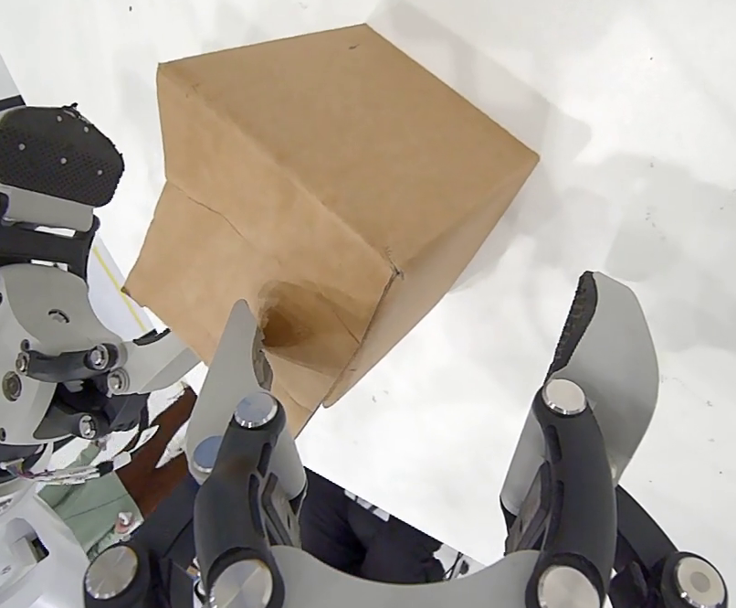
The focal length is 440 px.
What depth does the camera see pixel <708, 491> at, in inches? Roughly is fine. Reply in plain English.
Pixel <708, 491> sits 6 in from the camera.

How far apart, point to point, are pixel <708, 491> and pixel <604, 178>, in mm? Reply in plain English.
The estimated distance from pixel <604, 178> to pixel <708, 491> is 136 mm.

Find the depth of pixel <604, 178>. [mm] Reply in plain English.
Relative to the camera, pixel <604, 178> sits at a depth of 124 mm.

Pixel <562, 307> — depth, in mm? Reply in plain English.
Seen from the camera, pixel <562, 307> lies at a depth of 161 mm.

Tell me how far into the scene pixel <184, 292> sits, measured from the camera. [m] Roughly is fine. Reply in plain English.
Pixel <184, 292> lies at roughly 0.15 m from the camera.

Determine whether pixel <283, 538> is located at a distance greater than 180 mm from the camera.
No.

